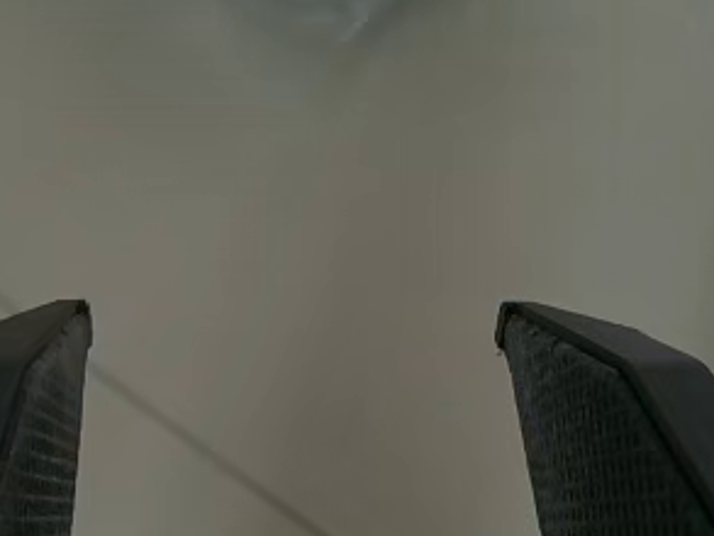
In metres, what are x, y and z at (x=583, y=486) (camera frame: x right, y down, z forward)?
(0.020, 0.019, 0.089)

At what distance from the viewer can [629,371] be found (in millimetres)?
82

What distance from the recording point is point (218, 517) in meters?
0.275

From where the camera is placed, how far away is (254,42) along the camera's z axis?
0.358m

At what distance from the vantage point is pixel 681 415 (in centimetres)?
7.7

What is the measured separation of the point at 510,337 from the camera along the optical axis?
0.360 ft

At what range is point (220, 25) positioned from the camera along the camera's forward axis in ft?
1.160

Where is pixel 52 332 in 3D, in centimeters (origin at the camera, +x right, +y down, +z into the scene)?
(-2.8, 0.6, 8.5)

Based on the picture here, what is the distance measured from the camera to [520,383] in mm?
108

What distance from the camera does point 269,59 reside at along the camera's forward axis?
1.172ft

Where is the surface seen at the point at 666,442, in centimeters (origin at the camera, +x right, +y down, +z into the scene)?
(2.2, 1.3, 7.4)

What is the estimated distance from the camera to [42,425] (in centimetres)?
7.8
